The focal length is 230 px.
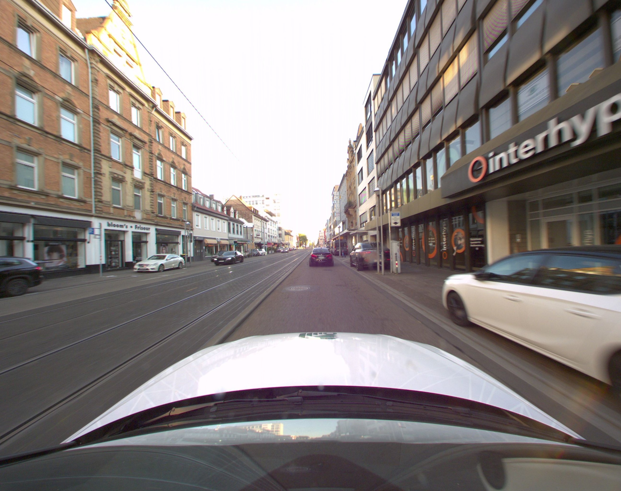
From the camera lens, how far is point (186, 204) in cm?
2984

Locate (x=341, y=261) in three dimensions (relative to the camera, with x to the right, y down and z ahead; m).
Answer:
(2.73, 1.78, 24.07)

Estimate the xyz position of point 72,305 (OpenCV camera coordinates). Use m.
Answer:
(-7.05, 1.76, 6.76)

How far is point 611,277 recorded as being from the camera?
2.19m

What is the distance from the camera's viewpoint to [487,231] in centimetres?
914

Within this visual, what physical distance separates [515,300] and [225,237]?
141 feet

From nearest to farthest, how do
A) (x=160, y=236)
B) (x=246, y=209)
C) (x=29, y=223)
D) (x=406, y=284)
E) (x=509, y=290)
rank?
1. (x=509, y=290)
2. (x=406, y=284)
3. (x=29, y=223)
4. (x=160, y=236)
5. (x=246, y=209)

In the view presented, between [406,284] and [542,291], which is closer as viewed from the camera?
[542,291]

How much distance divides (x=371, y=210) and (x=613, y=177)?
2252cm

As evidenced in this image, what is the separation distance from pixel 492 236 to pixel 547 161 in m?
4.51

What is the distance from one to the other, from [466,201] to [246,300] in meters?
8.47

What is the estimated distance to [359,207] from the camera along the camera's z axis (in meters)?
35.7

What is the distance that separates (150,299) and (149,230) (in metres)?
19.3

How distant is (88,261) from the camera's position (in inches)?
660

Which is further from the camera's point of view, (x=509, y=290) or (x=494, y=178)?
(x=494, y=178)

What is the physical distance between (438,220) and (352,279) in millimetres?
6200

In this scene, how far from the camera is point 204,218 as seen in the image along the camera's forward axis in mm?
34766

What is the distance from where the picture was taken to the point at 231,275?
12.9 meters

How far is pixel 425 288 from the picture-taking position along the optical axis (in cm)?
799

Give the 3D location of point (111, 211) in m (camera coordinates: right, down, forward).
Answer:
(-16.18, -2.53, 18.51)

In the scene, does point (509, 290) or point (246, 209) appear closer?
point (509, 290)

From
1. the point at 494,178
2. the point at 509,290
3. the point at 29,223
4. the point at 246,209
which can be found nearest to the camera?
the point at 509,290

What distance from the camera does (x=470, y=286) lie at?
391 cm
